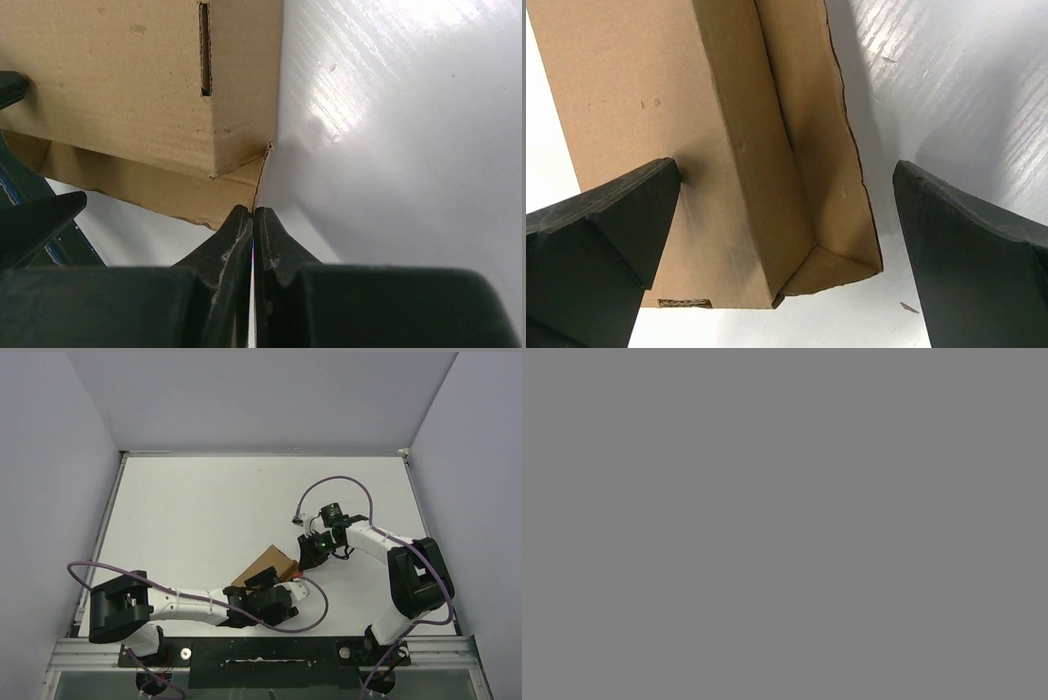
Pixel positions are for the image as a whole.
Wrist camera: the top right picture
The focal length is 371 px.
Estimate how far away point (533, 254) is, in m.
0.070
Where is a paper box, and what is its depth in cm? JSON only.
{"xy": [661, 65], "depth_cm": 14.5}
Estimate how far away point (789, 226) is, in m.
0.168
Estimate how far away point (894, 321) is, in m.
0.183
